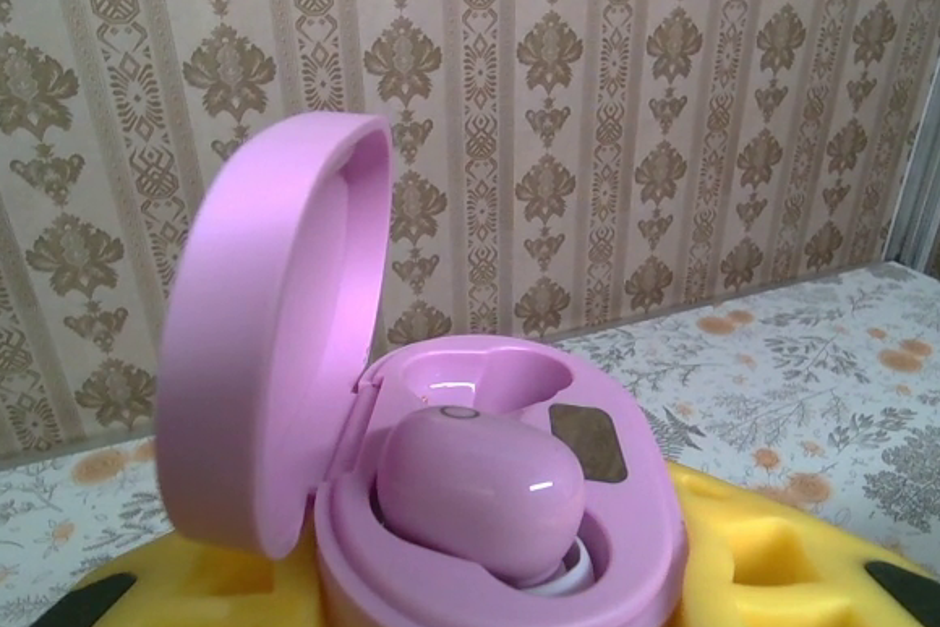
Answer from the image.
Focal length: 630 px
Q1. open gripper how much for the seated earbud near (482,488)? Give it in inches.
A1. 0.5 in, roughly.

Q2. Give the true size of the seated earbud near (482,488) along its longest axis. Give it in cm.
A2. Around 2.0 cm long.

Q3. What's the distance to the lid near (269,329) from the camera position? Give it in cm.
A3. Roughly 4.4 cm from the viewpoint.

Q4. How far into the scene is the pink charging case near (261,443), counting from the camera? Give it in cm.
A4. The depth is 4.9 cm.

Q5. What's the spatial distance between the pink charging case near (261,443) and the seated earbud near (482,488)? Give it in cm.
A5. Somewhere around 2.0 cm.

